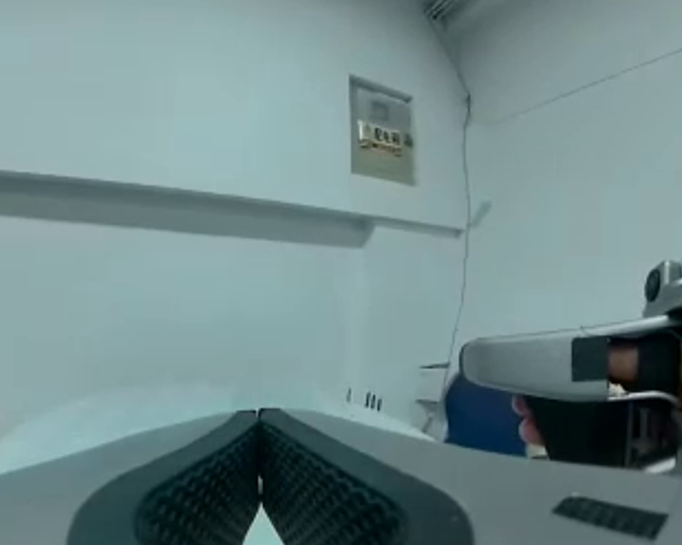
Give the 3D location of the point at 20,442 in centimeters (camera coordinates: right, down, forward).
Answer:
(-61.4, 37.1, 43.3)

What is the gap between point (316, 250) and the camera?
1.638 metres

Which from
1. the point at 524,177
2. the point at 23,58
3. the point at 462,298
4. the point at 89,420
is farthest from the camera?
the point at 462,298

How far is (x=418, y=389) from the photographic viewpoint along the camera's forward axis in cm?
186.6

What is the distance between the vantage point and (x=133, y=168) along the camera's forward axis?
1.029 m

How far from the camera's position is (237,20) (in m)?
1.248

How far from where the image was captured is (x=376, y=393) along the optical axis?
1749mm

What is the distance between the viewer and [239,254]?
55.92 inches

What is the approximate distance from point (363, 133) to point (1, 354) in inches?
76.86

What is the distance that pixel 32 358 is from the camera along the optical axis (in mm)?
925

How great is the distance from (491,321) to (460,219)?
0.598 m

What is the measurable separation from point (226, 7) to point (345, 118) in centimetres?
78.6

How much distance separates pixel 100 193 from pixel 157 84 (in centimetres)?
51.1

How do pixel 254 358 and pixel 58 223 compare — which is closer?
pixel 58 223

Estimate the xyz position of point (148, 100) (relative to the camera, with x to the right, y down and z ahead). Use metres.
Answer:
(-0.720, -0.686, 1.050)

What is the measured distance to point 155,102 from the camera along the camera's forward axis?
3.494 ft

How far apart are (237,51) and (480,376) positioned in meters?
1.579

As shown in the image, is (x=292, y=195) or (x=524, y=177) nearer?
(x=292, y=195)

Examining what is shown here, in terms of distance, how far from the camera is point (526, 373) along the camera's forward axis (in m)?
0.156

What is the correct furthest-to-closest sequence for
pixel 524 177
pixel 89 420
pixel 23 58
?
1. pixel 524 177
2. pixel 23 58
3. pixel 89 420

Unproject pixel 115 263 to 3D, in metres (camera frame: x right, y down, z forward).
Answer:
(-0.890, -0.027, 1.124)

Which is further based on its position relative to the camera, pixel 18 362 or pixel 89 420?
pixel 18 362

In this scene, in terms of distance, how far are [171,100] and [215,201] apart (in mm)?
475
